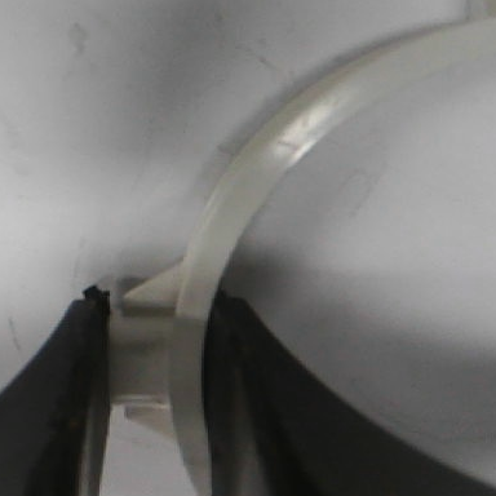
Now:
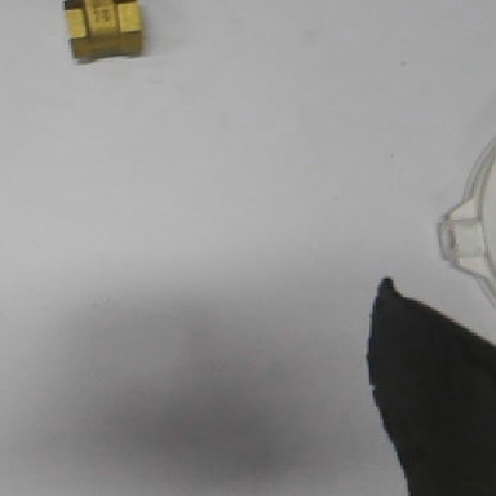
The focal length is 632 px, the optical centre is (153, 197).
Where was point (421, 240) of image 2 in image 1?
out of view
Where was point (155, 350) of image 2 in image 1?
out of view
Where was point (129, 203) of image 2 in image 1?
out of view
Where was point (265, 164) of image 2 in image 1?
out of view
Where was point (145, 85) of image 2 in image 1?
out of view
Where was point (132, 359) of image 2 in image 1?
out of view
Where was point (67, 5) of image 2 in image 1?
out of view
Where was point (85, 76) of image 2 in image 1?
out of view
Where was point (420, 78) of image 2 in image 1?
out of view
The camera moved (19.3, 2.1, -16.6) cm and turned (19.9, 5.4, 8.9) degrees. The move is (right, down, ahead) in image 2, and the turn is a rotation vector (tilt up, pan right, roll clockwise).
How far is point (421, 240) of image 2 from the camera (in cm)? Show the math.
Same point in image 1: out of view, so can't triangulate
Depth ≈ 29.1 cm
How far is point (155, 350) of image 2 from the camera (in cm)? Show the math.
Same point in image 1: out of view, so can't triangulate
Depth ≈ 28.1 cm
